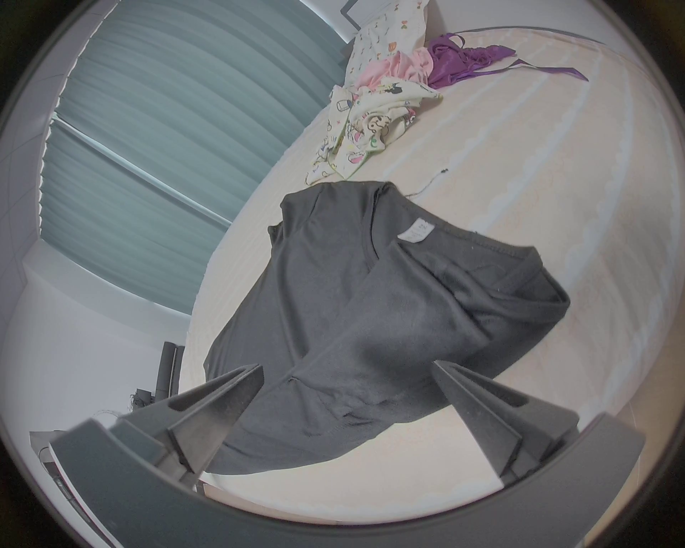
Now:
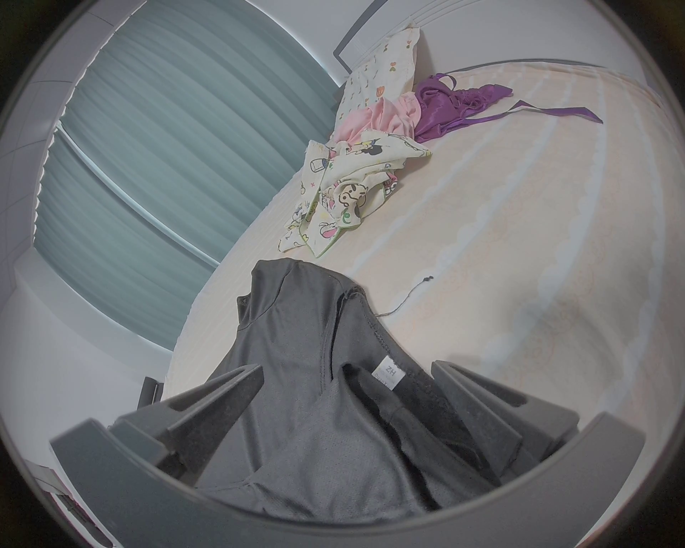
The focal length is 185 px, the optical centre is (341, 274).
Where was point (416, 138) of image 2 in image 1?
[430, 85]
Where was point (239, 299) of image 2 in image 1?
[269, 228]
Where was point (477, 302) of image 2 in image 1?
[481, 179]
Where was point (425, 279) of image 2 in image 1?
[442, 171]
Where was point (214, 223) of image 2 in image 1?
[226, 184]
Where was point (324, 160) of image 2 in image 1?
[349, 101]
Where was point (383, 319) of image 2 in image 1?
[413, 198]
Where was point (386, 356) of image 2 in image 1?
[418, 218]
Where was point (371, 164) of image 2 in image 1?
[393, 101]
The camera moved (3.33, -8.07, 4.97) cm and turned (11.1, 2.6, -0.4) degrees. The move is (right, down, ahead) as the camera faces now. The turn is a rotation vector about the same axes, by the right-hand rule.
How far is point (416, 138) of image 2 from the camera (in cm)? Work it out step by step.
Same point in image 1: (430, 85)
Lens distortion: too large to triangulate
Estimated depth ≈ 28.5 cm
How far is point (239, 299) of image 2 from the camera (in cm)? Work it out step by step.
Same point in image 1: (269, 228)
Lens distortion: too large to triangulate
Estimated depth ≈ 35.6 cm
